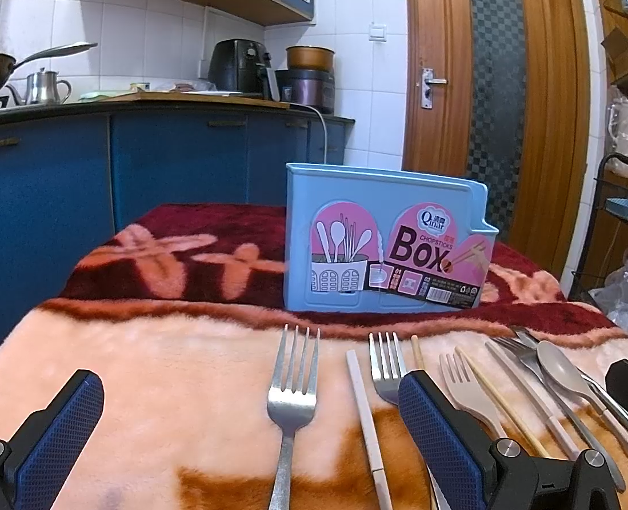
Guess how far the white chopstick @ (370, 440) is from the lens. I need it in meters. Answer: I'd estimate 0.153 m.
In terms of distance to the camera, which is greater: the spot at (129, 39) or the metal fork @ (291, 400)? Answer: I think the spot at (129, 39).
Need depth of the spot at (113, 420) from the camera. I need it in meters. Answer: About 0.142 m.
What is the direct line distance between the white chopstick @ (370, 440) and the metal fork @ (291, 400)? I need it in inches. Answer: Approximately 1.9 in.
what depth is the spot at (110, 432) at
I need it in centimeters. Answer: The spot at (110, 432) sits about 13.5 cm away.
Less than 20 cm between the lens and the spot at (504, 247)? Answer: no
